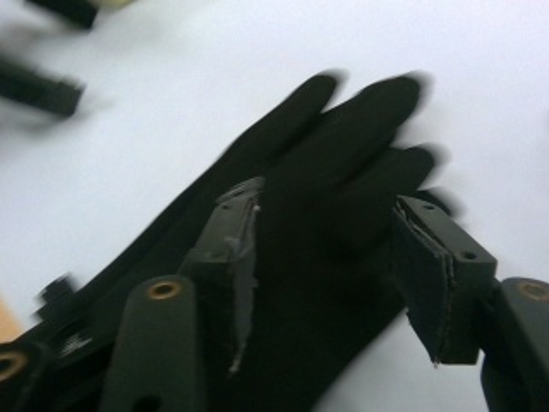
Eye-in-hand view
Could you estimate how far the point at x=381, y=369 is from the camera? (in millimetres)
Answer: 136 millimetres
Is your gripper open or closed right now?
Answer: My gripper is open.
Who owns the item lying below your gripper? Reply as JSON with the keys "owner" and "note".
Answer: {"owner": null, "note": "The photo can't show who owns it."}
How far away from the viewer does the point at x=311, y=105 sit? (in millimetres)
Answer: 200 millimetres
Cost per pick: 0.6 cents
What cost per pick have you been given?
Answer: The cost per pick is 0.6 cents.
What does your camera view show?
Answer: A black glove lies on a white surface beneath my dark gripper's jaws, with other dark parts blurred in the top-left corner.
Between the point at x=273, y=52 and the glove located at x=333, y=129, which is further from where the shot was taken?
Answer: The point at x=273, y=52
